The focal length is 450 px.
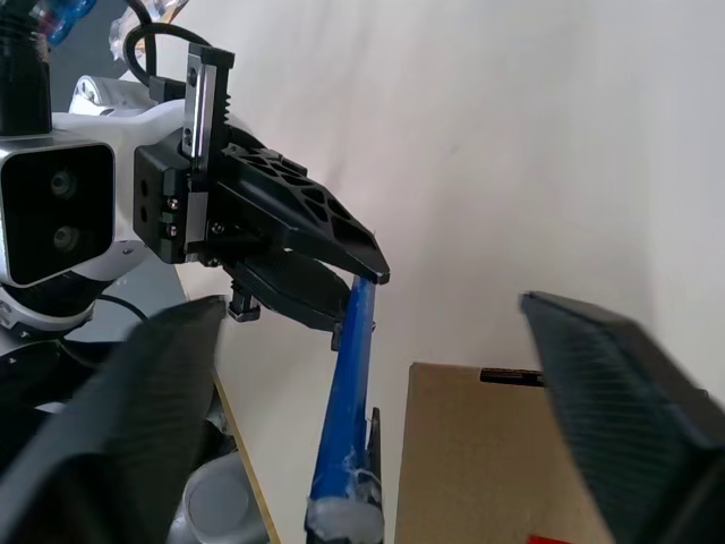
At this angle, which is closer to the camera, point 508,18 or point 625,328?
point 625,328

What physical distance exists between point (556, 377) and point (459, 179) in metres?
0.187

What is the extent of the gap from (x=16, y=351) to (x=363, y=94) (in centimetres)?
28.1

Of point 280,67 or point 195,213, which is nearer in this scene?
point 195,213

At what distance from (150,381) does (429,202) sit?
0.219 meters

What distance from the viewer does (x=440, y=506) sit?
0.440 feet

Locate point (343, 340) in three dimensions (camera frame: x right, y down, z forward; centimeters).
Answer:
(-0.3, 1.8, 11.6)

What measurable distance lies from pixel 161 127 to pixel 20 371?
0.209 m

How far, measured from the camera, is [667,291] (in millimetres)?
187

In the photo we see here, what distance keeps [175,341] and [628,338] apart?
7.5 cm

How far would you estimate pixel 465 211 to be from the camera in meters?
0.249

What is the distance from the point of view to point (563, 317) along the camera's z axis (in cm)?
8.5

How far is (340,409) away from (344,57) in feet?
1.058

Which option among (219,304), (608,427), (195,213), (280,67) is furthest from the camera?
(280,67)

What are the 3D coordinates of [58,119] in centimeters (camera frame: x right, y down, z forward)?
(-10.5, -5.4, 15.6)

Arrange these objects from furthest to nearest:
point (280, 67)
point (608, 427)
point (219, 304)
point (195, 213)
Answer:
point (280, 67) > point (195, 213) > point (219, 304) > point (608, 427)

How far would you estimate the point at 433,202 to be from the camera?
10.32 inches

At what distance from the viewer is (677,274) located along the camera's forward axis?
186mm

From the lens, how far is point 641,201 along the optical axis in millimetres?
201

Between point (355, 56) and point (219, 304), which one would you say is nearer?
point (219, 304)

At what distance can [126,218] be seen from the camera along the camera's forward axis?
6.67 inches

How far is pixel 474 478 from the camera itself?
13.1 cm

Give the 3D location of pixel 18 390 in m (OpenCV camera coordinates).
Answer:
(-0.216, 0.076, 0.282)
